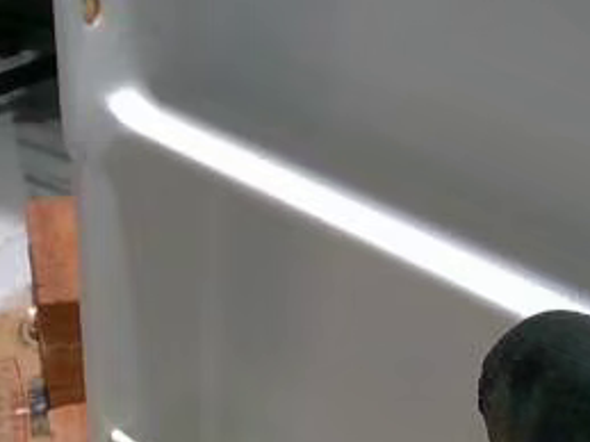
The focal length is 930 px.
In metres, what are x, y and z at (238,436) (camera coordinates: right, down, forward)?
(-0.032, 0.120, 0.503)

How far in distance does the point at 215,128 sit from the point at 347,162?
6.3cm

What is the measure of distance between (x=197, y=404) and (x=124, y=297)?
7.5cm

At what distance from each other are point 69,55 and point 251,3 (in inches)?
3.29

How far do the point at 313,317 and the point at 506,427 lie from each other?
1.028ft

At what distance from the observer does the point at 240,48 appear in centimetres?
40.6

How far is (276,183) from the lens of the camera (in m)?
0.385

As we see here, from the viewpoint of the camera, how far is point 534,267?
351 millimetres

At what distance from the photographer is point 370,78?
1.247 feet

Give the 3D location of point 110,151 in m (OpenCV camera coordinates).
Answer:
(-0.087, -0.033, 0.430)

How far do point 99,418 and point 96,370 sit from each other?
41 mm

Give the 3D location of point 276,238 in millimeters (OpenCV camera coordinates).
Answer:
(-9, 8, 398)

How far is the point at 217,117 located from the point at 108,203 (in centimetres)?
7.6

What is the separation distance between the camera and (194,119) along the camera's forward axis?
41.6 cm

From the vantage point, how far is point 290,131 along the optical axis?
406 mm

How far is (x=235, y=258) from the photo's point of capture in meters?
0.425

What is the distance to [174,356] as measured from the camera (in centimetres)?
50.1

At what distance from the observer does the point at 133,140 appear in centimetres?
42.1
